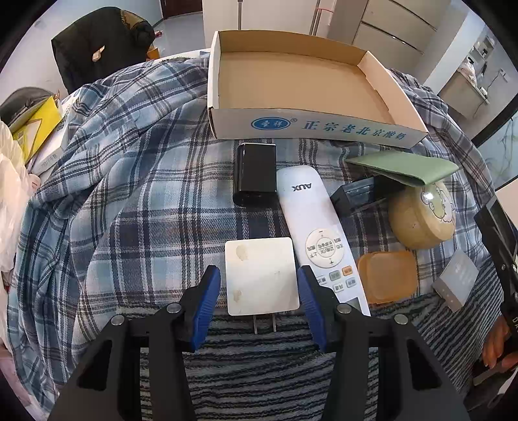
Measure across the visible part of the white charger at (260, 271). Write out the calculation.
Physical size ≈ 4.8 cm
Edge pixels: (258, 238), (264, 313)
Size in the image = √((264 - 258)² + (313 - 238)²) = 75 px
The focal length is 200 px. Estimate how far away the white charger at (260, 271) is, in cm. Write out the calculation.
Depth = focal length · physical size / size in the image = 200 · 4.8 / 75 = 12.8 cm
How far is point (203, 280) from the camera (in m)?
0.094
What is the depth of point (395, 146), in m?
0.185
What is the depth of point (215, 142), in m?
0.172
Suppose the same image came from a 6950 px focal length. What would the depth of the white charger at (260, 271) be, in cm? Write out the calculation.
Depth = focal length · physical size / size in the image = 6950 · 4.8 / 75 = 444.8 cm
